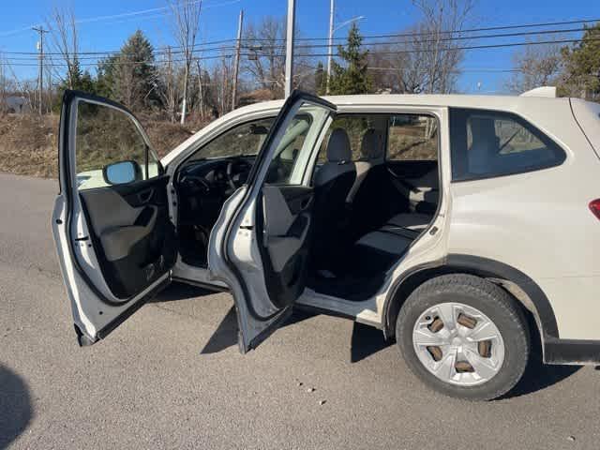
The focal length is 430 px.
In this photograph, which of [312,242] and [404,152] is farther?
[404,152]

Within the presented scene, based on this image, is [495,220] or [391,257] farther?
[391,257]

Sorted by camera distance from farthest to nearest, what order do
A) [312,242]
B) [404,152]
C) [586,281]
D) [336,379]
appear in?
[404,152] → [312,242] → [336,379] → [586,281]

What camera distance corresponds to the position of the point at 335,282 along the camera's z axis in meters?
3.30

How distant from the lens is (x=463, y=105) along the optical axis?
2594 millimetres

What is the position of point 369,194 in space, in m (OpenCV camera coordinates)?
(0.65, -0.28, 4.00)

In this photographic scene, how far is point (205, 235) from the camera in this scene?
138 inches

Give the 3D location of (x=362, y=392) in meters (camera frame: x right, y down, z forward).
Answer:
(0.38, 1.01, 2.61)

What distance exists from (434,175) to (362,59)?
14253mm

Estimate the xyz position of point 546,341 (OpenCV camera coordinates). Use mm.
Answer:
(1306, 619, 2283)

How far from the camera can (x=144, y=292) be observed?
2951 mm

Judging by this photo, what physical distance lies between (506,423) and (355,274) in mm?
1504

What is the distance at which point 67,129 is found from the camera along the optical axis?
94.5 inches

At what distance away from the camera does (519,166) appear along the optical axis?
2.34 metres

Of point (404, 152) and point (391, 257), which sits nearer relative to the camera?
point (391, 257)

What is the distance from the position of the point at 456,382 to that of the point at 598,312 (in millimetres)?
839

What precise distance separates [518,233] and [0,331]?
3.64 m

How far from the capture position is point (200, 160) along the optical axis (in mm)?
4180

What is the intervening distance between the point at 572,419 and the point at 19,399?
123 inches

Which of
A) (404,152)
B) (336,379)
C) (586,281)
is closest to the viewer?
(586,281)

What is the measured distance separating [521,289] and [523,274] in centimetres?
9

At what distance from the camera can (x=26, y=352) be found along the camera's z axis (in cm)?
298

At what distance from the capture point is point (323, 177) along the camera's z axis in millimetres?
3301
